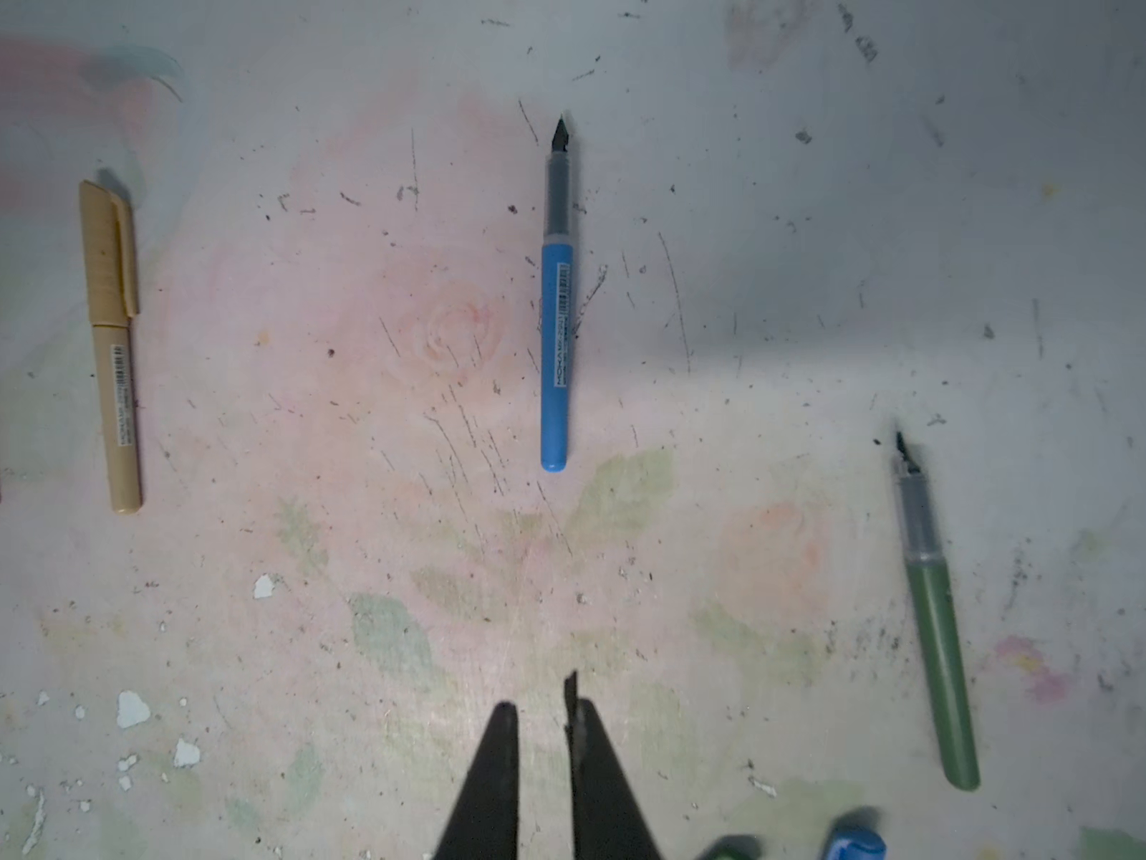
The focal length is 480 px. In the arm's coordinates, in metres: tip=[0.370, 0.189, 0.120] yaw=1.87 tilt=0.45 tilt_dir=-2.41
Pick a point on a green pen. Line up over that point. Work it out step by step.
Green pen: pixel (924, 560)
Spot straight below the gripper: (584, 566)
Error right in the image ≈ 0.119 m
Error up in the image ≈ 0.010 m
Image right, in the arm's axes = (cos(yaw), sin(yaw)) = (cos(1.87), sin(1.87)) = (-0.295, 0.956)
Image up, in the arm's axes = (-sin(yaw), cos(yaw)) = (-0.956, -0.295)
Move = error right × image right + error up × image up = 0.119 × (-0.295, 0.956) + 0.010 × (-0.956, -0.295) = (-0.045, 0.111) m
Goal = tip + move = (0.370, 0.189) + (-0.045, 0.111) = (0.325, 0.300) m
Distance to move = √((-0.045)² + 0.111²) = 0.120 m
Lined up to begin with (within 0.02 m)? 0.120 ≥ 0.02, so no
